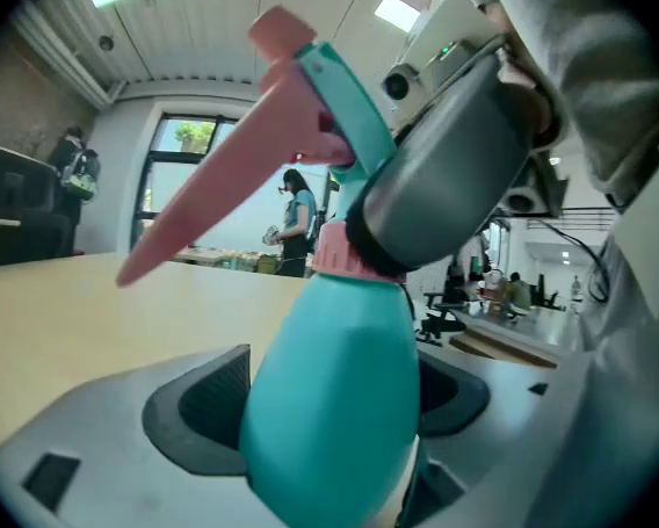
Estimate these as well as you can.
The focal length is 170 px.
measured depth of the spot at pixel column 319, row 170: 236.2 cm.
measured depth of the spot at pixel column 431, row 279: 228.0 cm.
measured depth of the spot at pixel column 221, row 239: 206.1 cm.
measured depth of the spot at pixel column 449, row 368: 7.0 cm.
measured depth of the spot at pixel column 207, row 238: 199.4 cm.
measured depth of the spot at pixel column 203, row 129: 171.7 cm.
